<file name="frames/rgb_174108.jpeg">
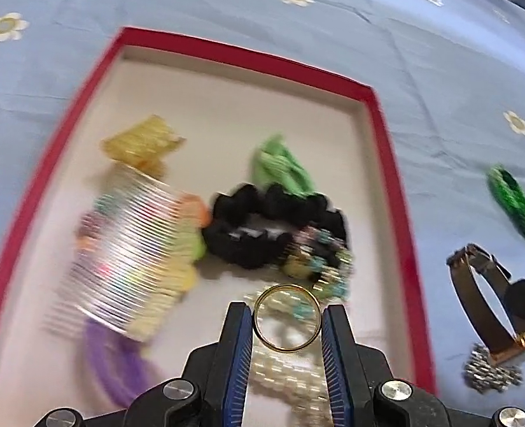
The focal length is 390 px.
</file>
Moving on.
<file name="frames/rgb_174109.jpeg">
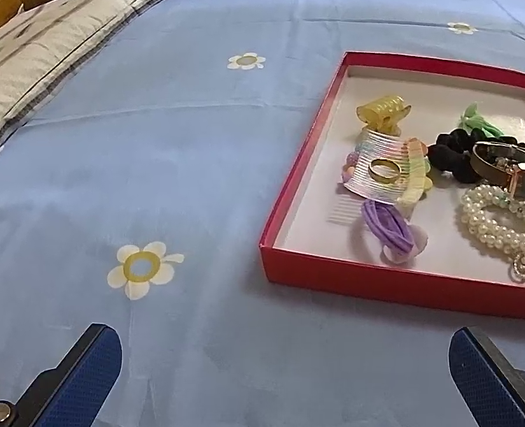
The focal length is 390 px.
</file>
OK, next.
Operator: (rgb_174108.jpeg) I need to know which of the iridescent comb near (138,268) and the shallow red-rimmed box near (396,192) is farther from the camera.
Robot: The shallow red-rimmed box.
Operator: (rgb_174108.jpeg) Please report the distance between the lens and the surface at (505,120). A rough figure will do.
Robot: 17 inches.
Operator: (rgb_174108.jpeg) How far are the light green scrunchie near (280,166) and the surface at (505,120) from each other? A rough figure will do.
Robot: 14 inches.
